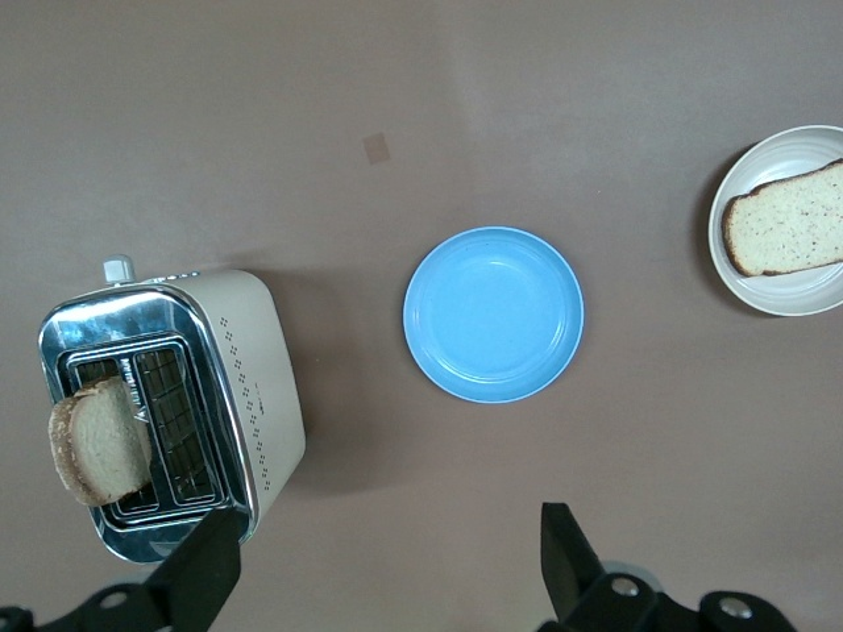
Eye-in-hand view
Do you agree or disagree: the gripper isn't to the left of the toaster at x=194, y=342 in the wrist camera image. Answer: agree
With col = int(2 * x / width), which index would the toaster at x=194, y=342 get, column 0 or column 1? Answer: column 0
